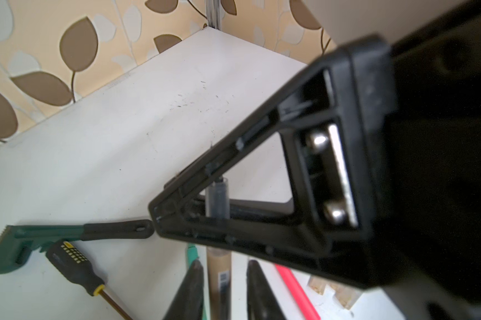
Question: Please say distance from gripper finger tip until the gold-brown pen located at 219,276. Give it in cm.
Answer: 1.3 centimeters

